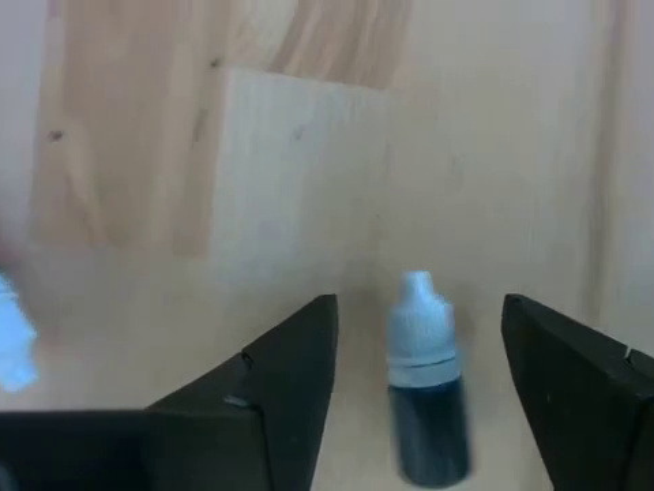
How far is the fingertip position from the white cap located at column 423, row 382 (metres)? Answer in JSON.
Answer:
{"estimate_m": 0.016}
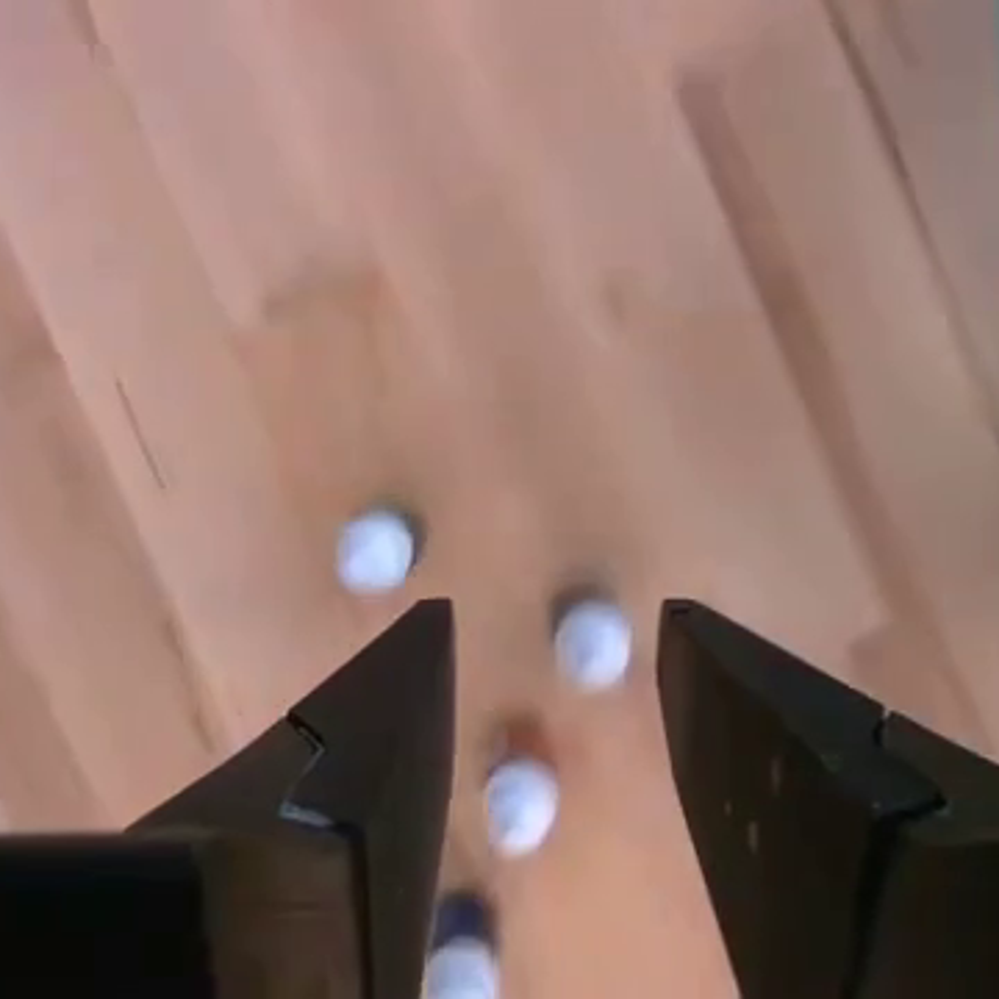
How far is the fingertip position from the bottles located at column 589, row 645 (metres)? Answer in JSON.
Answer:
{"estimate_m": 0.098}
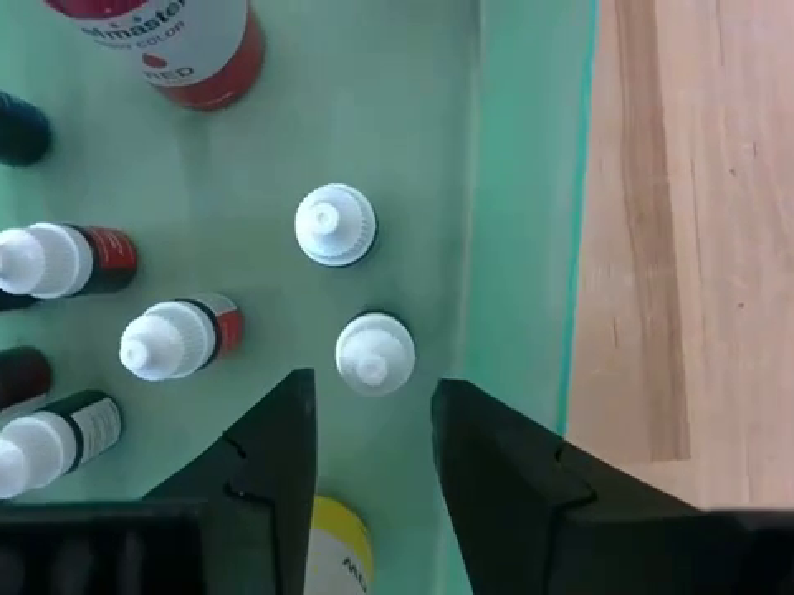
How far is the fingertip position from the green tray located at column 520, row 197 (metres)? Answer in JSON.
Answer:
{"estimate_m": 0.073}
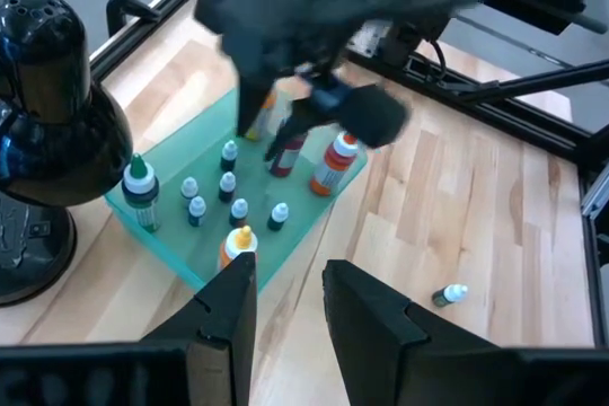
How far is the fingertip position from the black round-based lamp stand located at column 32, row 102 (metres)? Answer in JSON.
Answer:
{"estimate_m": 0.235}
